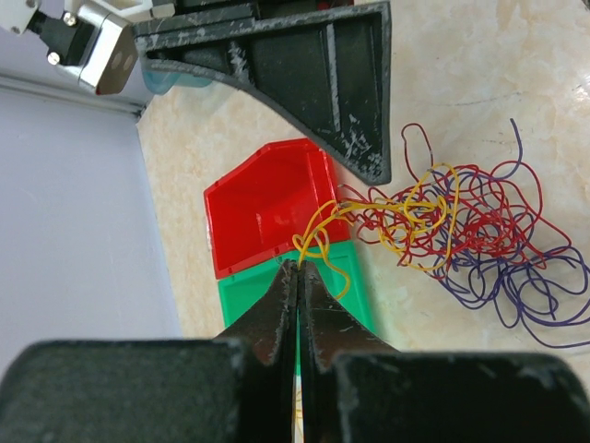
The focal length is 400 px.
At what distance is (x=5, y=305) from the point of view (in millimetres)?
602

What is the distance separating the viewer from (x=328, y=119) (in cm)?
17.8

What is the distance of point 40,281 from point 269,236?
401 millimetres

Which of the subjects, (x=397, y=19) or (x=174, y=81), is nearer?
(x=397, y=19)

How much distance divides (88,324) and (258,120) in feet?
1.445

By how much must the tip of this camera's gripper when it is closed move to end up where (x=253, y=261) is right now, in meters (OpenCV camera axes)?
(-0.049, 0.025, 0.297)

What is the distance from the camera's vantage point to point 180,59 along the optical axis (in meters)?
0.163

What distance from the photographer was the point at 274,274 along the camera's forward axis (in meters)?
0.472

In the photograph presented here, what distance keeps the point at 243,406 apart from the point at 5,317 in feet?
2.343

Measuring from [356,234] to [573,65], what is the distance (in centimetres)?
24.4

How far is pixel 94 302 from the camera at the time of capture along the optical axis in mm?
685

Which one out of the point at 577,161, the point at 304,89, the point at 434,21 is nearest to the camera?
the point at 304,89

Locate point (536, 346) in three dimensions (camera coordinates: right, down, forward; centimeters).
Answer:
(19.3, 10.0, 31.2)

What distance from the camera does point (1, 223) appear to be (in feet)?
2.128

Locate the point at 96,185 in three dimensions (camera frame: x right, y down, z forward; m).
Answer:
(-0.392, -0.070, 0.786)

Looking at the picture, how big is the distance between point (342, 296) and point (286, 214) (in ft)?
0.529

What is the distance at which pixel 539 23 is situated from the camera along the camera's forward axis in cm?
31.4

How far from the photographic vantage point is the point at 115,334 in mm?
682

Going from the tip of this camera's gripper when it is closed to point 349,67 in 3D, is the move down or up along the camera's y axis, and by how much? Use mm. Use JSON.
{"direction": "up", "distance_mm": 84}

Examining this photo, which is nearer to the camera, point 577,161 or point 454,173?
point 577,161

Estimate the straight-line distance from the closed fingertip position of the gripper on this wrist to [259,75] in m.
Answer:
0.085

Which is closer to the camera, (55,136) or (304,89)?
(304,89)

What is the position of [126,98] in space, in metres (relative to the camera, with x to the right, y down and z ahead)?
(-0.377, -0.276, 0.892)

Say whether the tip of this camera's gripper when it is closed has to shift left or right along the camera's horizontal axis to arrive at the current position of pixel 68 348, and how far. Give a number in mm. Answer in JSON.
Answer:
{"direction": "left", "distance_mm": 22}

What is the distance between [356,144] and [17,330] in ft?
2.097

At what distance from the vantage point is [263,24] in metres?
0.152

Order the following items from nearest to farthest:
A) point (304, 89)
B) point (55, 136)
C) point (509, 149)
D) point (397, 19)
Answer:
1. point (304, 89)
2. point (509, 149)
3. point (397, 19)
4. point (55, 136)
